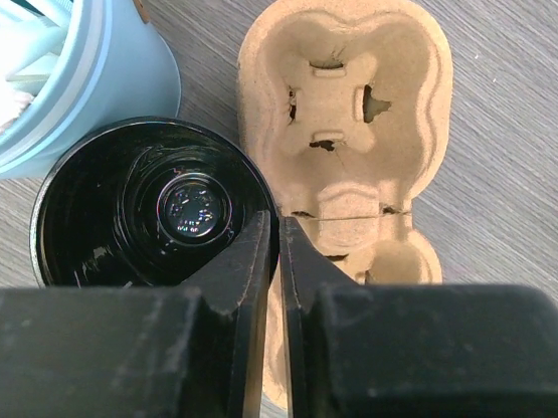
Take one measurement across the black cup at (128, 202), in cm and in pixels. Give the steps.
Physical size ≈ 8.6 cm
Edge pixels: (35, 202), (271, 202)
Size in the image = 271 − 35 = 236 px
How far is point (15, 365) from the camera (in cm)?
3.0
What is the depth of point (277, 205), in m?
0.198
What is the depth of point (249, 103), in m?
0.183
